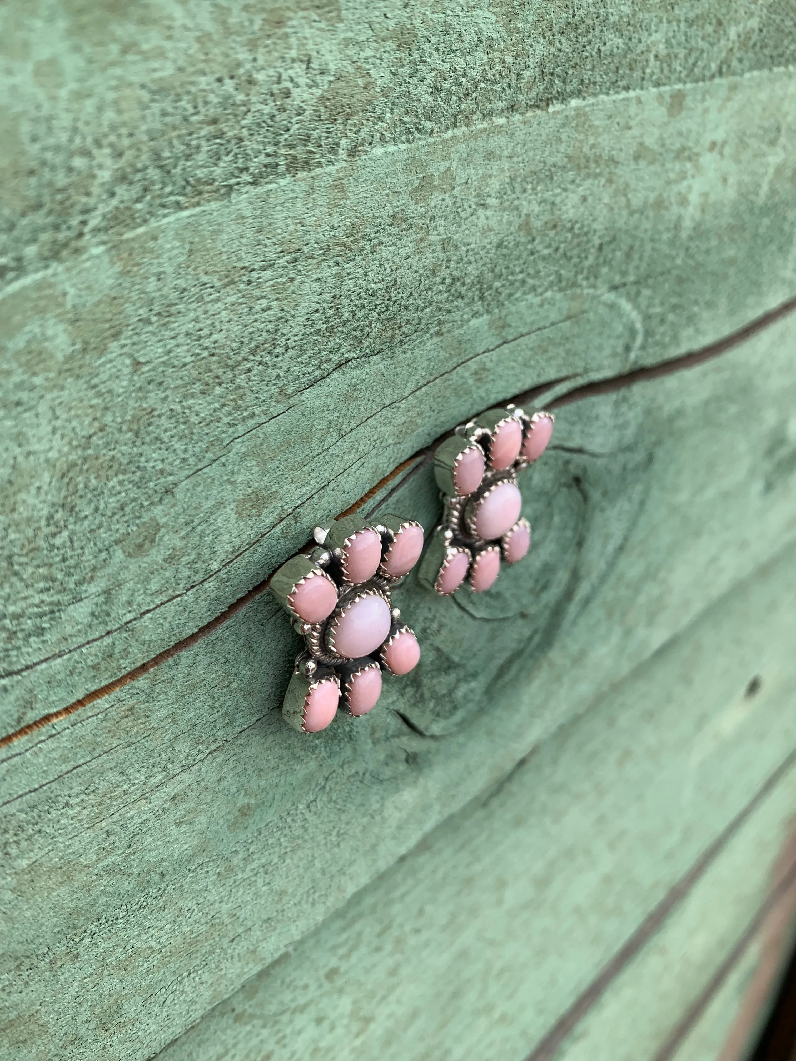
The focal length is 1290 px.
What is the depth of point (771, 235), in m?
0.188
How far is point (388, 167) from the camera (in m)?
0.129
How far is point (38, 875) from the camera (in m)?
0.131
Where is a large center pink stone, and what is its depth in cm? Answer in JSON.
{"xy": [361, 627], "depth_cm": 14.1}
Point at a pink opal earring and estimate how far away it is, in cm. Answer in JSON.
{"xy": [347, 617], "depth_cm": 14.0}
